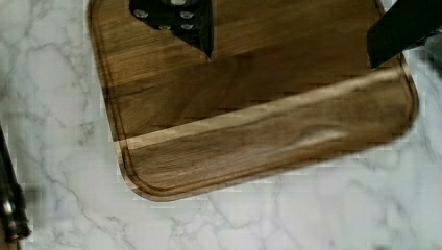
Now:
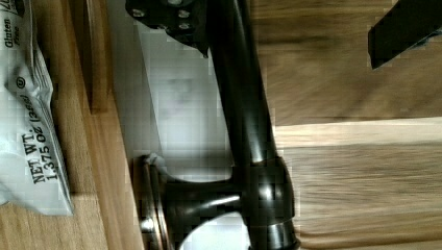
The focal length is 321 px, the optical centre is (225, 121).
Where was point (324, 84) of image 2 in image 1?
[159, 110]
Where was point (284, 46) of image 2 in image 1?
[134, 95]
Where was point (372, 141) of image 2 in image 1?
[189, 133]
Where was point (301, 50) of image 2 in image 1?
[144, 95]
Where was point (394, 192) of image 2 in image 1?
[206, 158]
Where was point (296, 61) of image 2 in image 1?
[142, 101]
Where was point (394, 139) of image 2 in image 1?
[201, 130]
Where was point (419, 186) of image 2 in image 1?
[219, 152]
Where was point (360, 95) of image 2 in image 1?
[178, 111]
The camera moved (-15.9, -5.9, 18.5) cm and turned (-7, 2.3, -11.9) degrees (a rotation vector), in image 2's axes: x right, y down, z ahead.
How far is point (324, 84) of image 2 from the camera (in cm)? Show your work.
In image 1: (159, 110)
Lens distortion: small
With the camera's turn undone = (159, 110) rotated by (7, -2.3, 11.9) degrees = (152, 55)
Parallax in x = 152 - 324 = -172 px
Pixels from centre = 152 - 225 = -73 px
Depth = (focal length * move right - pixels from centre * move ahead) / parallax = (321 * (-15.9) - (-73) * 18.5) / (-172) = (-5103.9 - (-1350.5)) / (-172) = -3753.4 / (-172) = 21.8 cm
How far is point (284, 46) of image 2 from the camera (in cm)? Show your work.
In image 1: (134, 95)
Lens distortion: small
With the camera's turn undone = (134, 95) rotated by (7, -2.3, 11.9) degrees = (130, 34)
Parallax in x = 130 - 284 = -154 px
Pixels from centre = 130 - 225 = -95 px
Depth = (focal length * move right - pixels from centre * move ahead) / parallax = (321 * (-15.9) - (-95) * 18.5) / (-154) = (-5103.9 - (-1757.5)) / (-154) = -3346.4 / (-154) = 21.7 cm
